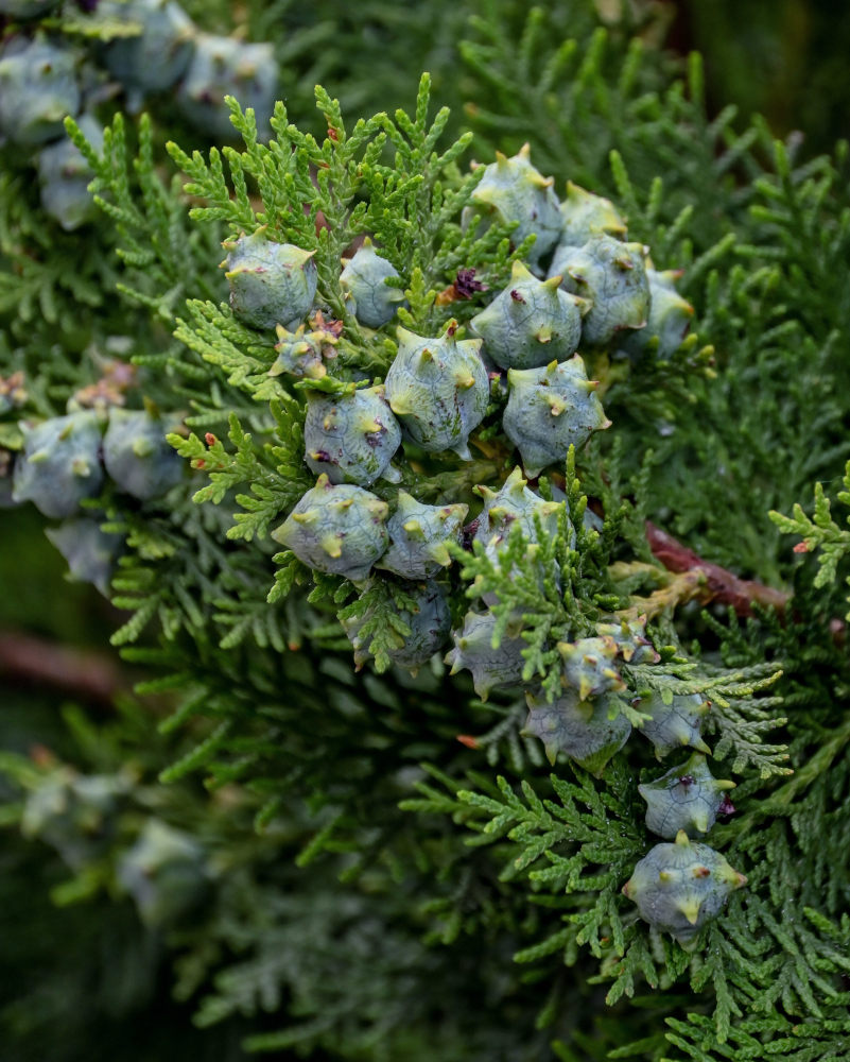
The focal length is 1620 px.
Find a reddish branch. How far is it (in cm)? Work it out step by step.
Location: (714, 576)
Opposite edges: (646, 538), (781, 612)
Apparent size = √((781 - 646)² + (612 - 538)²) = 154 px
Real size ≈ 2.6 cm
Depth = focal length · real size / apparent size = 1620 · 2.6 / 154 = 27.4 cm
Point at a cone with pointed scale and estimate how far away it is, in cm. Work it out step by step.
Location: (438, 390)
Opposite edges: (430, 339), (448, 449)
Apparent size = √((448 - 430)² + (449 - 339)²) = 111 px
Real size ≈ 1.6 cm
Depth = focal length · real size / apparent size = 1620 · 1.6 / 111 = 23.4 cm
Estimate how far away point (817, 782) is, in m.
0.27
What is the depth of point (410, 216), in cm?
25.4
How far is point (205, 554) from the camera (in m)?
0.30
